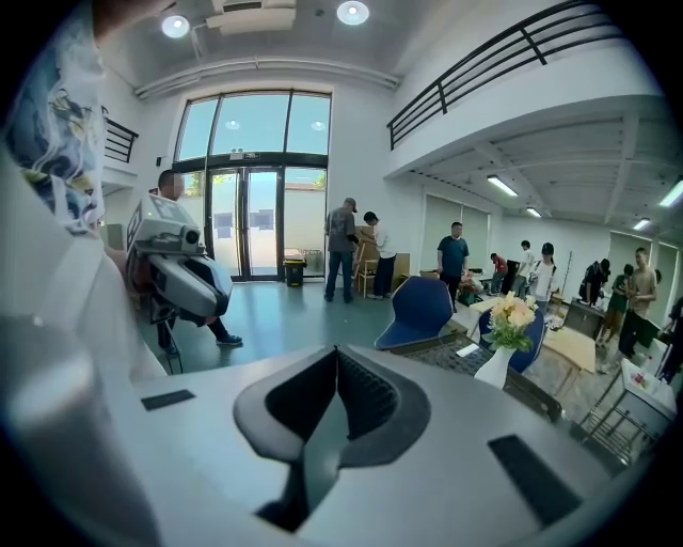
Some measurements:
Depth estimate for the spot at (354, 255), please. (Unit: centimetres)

298.7 centimetres.

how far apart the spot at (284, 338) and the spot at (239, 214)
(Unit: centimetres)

271.8 centimetres.

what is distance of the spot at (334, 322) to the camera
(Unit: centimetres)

218.2 centimetres.

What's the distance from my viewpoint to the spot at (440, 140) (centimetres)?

162.9 centimetres.

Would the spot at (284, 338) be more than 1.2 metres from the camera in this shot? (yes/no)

Yes.

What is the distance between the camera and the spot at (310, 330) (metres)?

1.982 metres.

